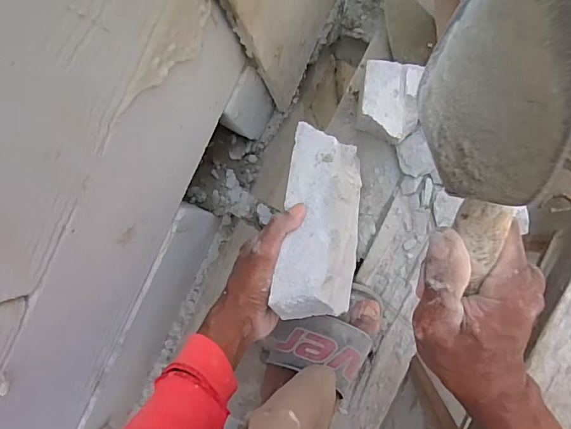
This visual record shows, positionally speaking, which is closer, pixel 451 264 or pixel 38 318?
pixel 451 264

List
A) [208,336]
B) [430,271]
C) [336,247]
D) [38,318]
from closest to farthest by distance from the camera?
[430,271] < [38,318] < [208,336] < [336,247]

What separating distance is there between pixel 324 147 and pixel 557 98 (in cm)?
34.2

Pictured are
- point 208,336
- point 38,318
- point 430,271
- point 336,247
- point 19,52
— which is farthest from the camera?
point 336,247

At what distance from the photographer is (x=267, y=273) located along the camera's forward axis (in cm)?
45.3

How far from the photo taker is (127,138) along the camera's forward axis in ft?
1.186

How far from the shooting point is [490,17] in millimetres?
188

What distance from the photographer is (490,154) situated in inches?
7.90

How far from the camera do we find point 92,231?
378 millimetres

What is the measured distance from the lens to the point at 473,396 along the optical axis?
306 mm

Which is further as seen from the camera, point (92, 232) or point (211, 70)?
point (211, 70)

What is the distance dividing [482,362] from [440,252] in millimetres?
83

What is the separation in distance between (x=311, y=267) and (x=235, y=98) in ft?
0.776

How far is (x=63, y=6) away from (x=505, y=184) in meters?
0.248

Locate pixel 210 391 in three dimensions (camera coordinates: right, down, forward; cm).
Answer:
(-6.6, 15.6, 39.6)

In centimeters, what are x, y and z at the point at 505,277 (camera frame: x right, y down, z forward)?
(13.4, 3.8, 27.5)

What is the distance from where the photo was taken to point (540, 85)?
172 millimetres

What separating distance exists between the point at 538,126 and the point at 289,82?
1.737ft

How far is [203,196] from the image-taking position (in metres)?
0.672

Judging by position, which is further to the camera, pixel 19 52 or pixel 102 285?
pixel 102 285

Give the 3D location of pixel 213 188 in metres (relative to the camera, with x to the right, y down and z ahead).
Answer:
(-0.108, -0.039, 0.674)

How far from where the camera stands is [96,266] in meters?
0.411

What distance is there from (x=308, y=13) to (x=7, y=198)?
475 millimetres
